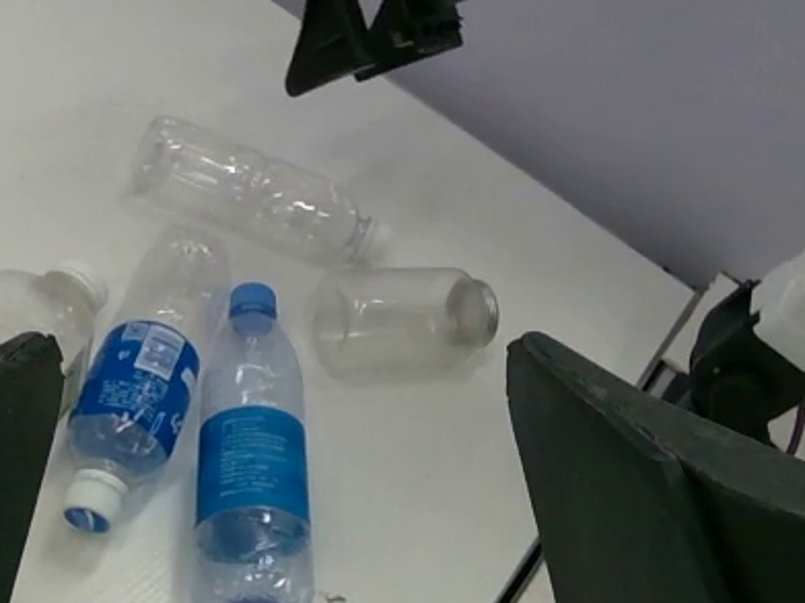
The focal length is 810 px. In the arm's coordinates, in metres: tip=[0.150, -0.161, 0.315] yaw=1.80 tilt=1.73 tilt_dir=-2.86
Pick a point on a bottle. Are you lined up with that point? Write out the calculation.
Bottle: pixel (252, 497)
Going straight down, the gripper lands: below the image
Error right in the image ≈ 0.053 m
Error up in the image ≈ 0.125 m
Image right, in the arm's axes = (cos(yaw), sin(yaw)) = (cos(1.80), sin(1.80)) = (-0.227, 0.974)
Image up, in the arm's axes = (-sin(yaw), cos(yaw)) = (-0.974, -0.227)
Move = error right × image right + error up × image up = 0.053 × (-0.227, 0.974) + 0.125 × (-0.974, -0.227) = (-0.134, 0.023) m
Target = tip + move = (0.150, -0.161) + (-0.134, 0.023) = (0.016, -0.138) m
Length of the move = √((-0.134)² + 0.023²) = 0.136 m
Lined up (within 0.02 m)? 0.136 ≥ 0.02, so no
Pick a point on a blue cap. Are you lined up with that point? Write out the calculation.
Blue cap: pixel (252, 299)
Going straight down, the gripper lands: below the image
Error right in the image ≈ 0.049 m
Error up in the image ≈ 0.284 m
Image right, in the arm's axes = (cos(yaw), sin(yaw)) = (cos(1.80), sin(1.80)) = (-0.227, 0.974)
Image up, in the arm's axes = (-sin(yaw), cos(yaw)) = (-0.974, -0.227)
Move = error right × image right + error up × image up = 0.049 × (-0.227, 0.974) + 0.284 × (-0.974, -0.227) = (-0.288, -0.017) m
Target = tip + move = (0.150, -0.161) + (-0.288, -0.017) = (-0.138, -0.178) m
Length of the move = √((-0.288)² + (-0.017)²) = 0.289 m
Lined up (within 0.02 m)? 0.289 ≥ 0.02, so no
